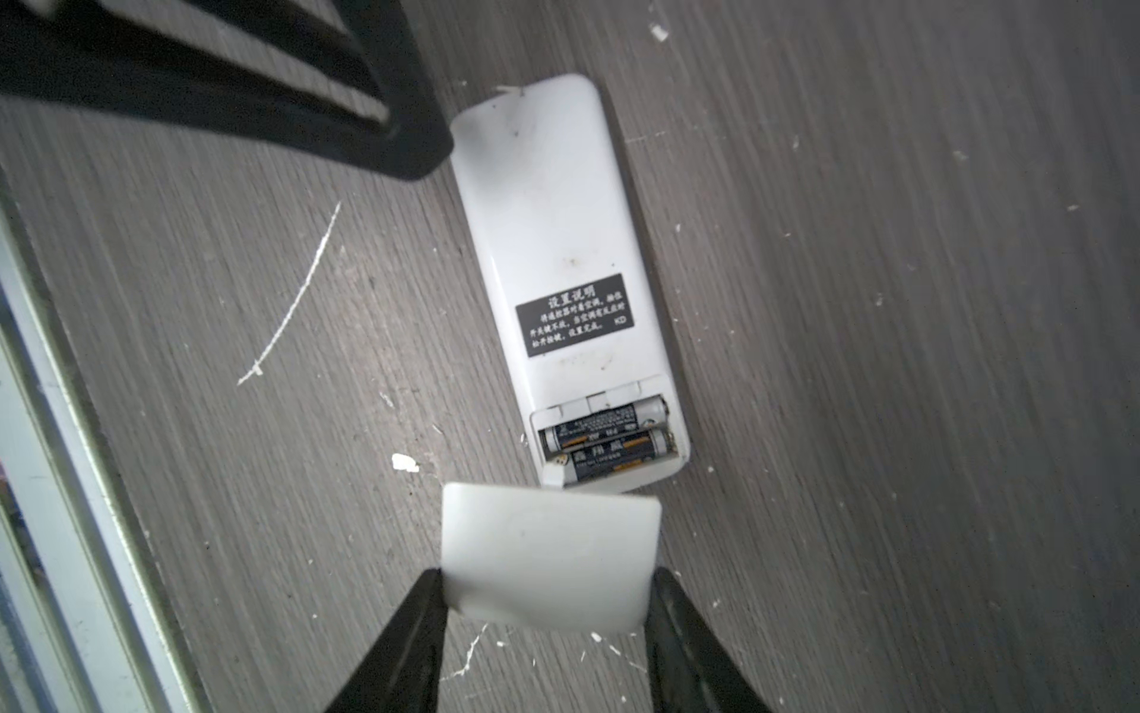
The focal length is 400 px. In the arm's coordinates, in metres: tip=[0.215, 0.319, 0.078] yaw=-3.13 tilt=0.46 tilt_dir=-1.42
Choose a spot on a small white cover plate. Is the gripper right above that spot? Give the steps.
Small white cover plate: pixel (550, 556)
Going straight down, the gripper lands at: (541, 590)
Gap right in the image ~ 0.002 m
Gap up in the image ~ 0.011 m
Image right, in the arm's axes = (cos(yaw), sin(yaw)) = (cos(-3.13), sin(-3.13)) = (-1.000, -0.012)
Image up, in the arm's axes = (-sin(yaw), cos(yaw)) = (0.012, -1.000)
Move = gap right * image right + gap up * image up = 0.002 * (-1.000, -0.012) + 0.011 * (0.012, -1.000) = (-0.002, -0.011) m
New position = tip + move = (0.215, 0.319) + (-0.002, -0.011) = (0.213, 0.308) m
Length of the move = sqrt((-0.002)**2 + (-0.011)**2) = 0.011 m
Lined up (within 0.02 m)? 0.011 < 0.02, so yes
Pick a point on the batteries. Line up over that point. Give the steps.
Batteries: pixel (604, 431)
Going straight down, the gripper lands at: (541, 590)
Gap right in the image ~ 0.018 m
Gap up in the image ~ 0.027 m
Image right, in the arm's axes = (cos(yaw), sin(yaw)) = (cos(-3.13), sin(-3.13)) = (-1.000, -0.012)
Image up, in the arm's axes = (-sin(yaw), cos(yaw)) = (0.012, -1.000)
Move = gap right * image right + gap up * image up = 0.018 * (-1.000, -0.012) + 0.027 * (0.012, -1.000) = (-0.018, -0.027) m
New position = tip + move = (0.215, 0.319) + (-0.018, -0.027) = (0.197, 0.292) m
Length of the move = sqrt((-0.018)**2 + (-0.027)**2) = 0.032 m
Already lined up (within 0.02 m)? 0.032 >= 0.02, so no
